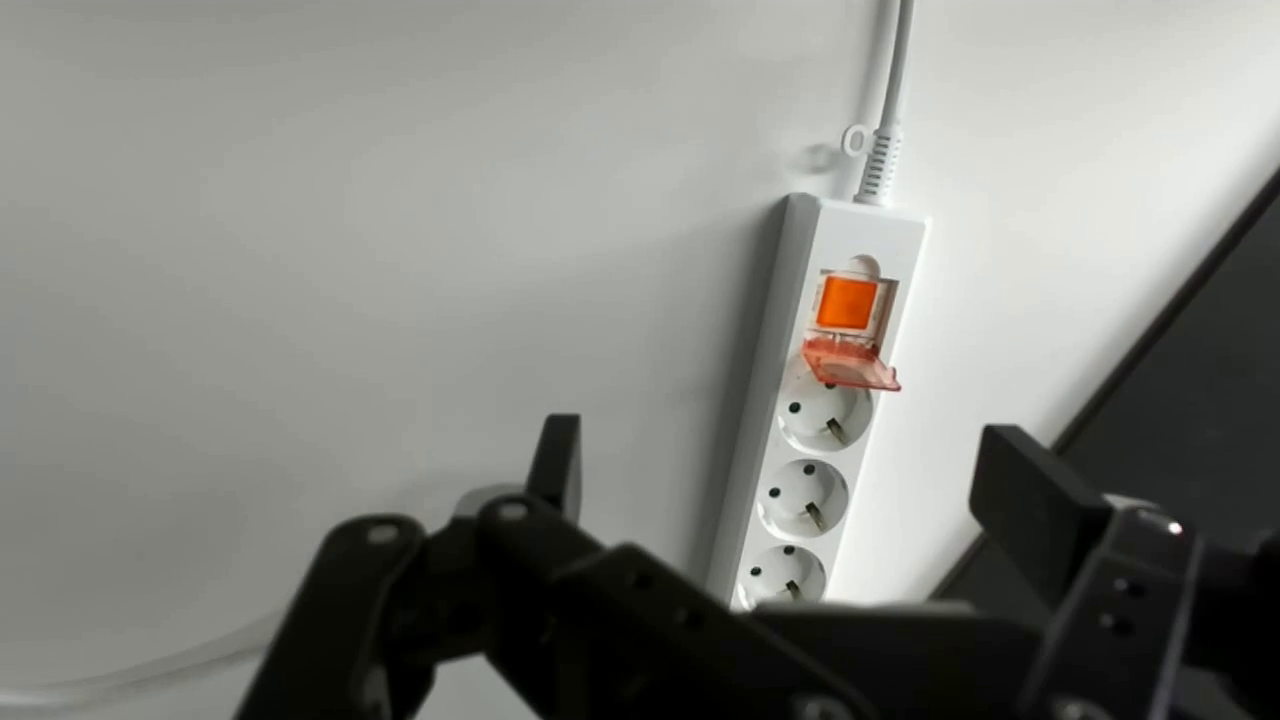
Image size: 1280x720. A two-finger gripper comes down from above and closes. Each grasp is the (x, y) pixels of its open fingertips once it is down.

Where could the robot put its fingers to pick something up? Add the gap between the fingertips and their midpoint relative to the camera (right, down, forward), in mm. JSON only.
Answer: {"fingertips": [[734, 401], [888, 418]], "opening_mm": 71, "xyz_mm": [74, 20, 324]}

